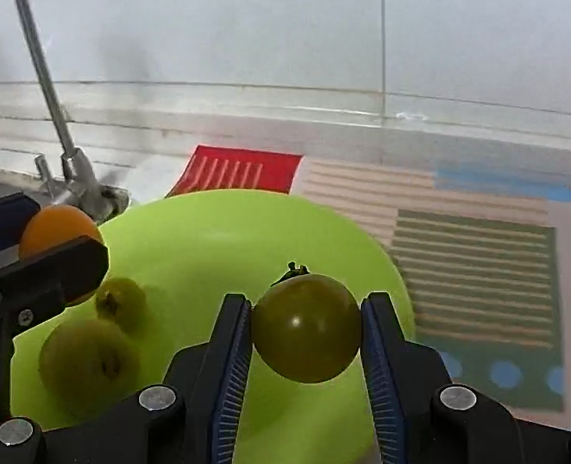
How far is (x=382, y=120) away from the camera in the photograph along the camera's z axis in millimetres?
332

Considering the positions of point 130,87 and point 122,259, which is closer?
point 122,259

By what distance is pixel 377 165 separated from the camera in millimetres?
336

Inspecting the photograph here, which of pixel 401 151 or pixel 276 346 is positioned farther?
pixel 401 151

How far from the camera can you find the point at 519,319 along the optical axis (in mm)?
238

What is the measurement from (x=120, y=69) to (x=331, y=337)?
0.358 meters

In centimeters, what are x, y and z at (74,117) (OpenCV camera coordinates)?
(-20.4, -10.5, 42.3)

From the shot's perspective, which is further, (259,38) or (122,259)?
(259,38)

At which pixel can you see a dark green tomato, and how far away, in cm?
(306, 328), 11.0 cm

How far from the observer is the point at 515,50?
269 millimetres

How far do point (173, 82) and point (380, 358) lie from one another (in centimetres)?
34.1

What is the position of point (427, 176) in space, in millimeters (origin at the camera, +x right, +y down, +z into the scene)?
(99, -38, 323)

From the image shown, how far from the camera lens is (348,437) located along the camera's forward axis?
18.9 centimetres

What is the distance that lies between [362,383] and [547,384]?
9.5 centimetres

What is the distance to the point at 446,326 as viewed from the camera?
24.4 cm

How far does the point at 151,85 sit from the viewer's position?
38.6 centimetres

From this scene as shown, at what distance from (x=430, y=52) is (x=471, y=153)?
7.6 centimetres

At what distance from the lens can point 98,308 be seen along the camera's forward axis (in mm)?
247
